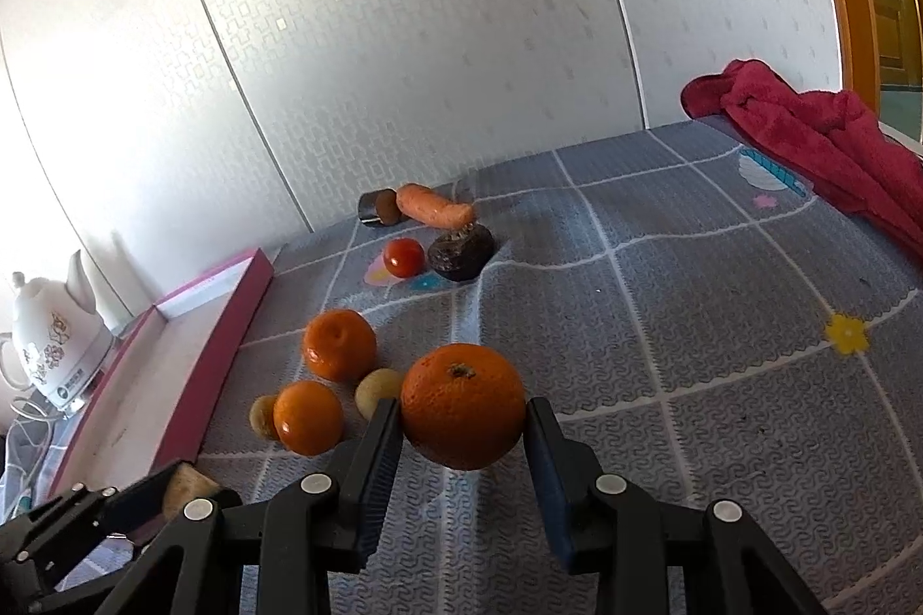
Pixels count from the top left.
Query: Is the dark fruit @ (457, 255) less than 6.2 cm in width?
A. No
B. Yes
Result: B
Query: Is the tomato @ (403, 255) over 5 cm wide?
A. No
B. Yes
Result: A
